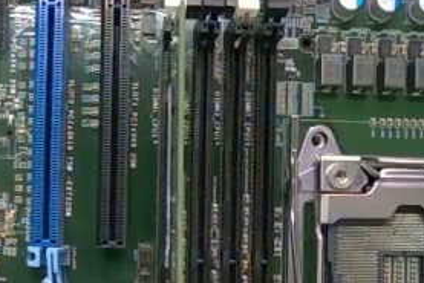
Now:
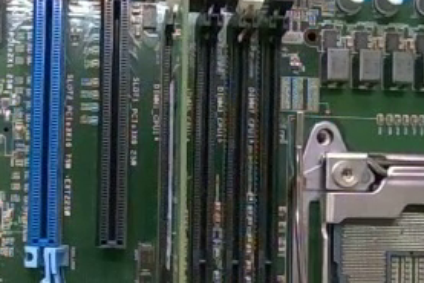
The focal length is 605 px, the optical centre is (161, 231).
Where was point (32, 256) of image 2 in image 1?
[35, 255]
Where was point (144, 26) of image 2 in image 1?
[144, 33]
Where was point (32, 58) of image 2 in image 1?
[35, 64]
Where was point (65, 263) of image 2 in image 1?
[66, 263]
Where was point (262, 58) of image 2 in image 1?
[258, 64]
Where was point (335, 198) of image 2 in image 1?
[330, 199]
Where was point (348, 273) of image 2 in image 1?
[341, 272]
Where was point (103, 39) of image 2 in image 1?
[103, 45]
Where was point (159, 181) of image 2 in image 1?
[158, 183]
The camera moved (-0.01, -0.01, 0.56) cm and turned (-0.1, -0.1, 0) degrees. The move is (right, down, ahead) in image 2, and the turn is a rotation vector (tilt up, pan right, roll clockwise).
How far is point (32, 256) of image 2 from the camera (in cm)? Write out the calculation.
In image 1: (35, 255)
Lens distortion: small
With the camera's turn undone = (35, 255) rotated by (0.1, 0.1, 0) degrees = (36, 254)
Disparity in x = 36 - 32 = 4 px, too small to triangulate
Depth by eye: about 18.2 cm
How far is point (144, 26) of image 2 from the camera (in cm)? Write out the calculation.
In image 1: (144, 33)
Lens distortion: small
With the camera's turn undone = (144, 33) rotated by (0.1, 0.1, 0) degrees = (145, 32)
Disparity in y = 32 - 26 = 6 px, too small to triangulate
Depth by eye: about 19.3 cm
